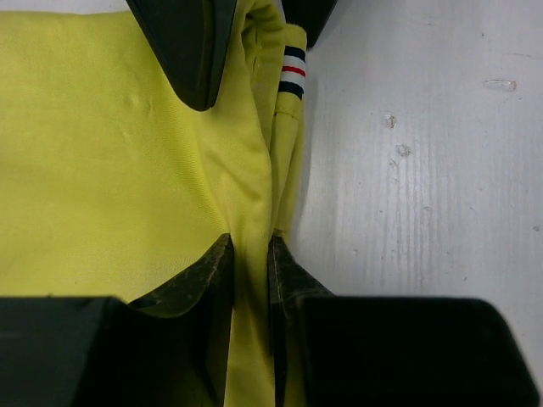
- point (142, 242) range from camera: 15.3 cm
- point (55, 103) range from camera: 16.8 cm
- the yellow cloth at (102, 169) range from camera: 16.0 cm
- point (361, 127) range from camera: 16.1 cm
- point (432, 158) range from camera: 15.6 cm
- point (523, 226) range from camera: 14.9 cm
